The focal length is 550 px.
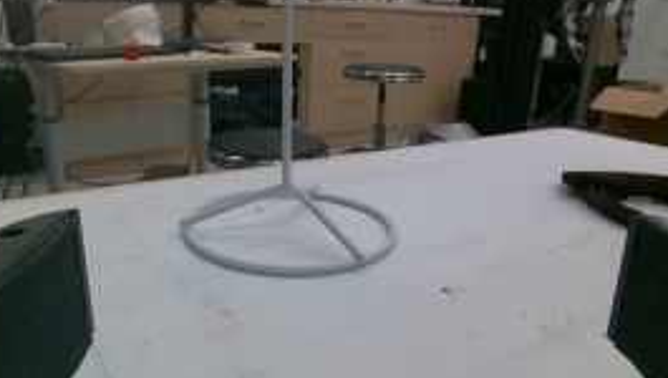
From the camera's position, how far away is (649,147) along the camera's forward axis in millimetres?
659

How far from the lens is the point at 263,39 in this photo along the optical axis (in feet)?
9.36

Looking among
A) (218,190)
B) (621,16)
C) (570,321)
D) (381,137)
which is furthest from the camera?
(621,16)

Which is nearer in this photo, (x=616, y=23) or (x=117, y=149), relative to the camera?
(x=117, y=149)

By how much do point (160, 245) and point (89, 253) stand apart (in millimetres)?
41

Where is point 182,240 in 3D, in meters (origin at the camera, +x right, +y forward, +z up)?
(-0.095, 0.336, -0.032)

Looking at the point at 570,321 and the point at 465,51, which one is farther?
the point at 465,51

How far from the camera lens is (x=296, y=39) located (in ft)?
9.78

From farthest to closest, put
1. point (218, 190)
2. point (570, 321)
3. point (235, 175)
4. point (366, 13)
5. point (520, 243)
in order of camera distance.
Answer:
point (366, 13)
point (235, 175)
point (218, 190)
point (520, 243)
point (570, 321)

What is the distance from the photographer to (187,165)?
8.422 feet

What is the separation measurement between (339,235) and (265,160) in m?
1.00

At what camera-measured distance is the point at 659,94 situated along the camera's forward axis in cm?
225.5

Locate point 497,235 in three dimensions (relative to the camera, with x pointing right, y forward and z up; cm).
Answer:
(10.8, 37.1, -3.1)

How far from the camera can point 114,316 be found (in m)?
0.25

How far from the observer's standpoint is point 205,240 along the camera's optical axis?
339 millimetres

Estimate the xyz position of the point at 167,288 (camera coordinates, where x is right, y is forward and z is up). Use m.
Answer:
(-0.086, 0.277, -0.052)

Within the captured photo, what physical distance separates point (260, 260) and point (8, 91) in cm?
247.2

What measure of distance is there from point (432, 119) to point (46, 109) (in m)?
2.57

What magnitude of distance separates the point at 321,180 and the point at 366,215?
87 millimetres

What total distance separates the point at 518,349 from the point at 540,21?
4.926ft

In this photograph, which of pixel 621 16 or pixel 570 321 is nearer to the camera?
pixel 570 321

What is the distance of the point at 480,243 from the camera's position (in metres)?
0.36

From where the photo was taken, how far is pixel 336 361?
226mm
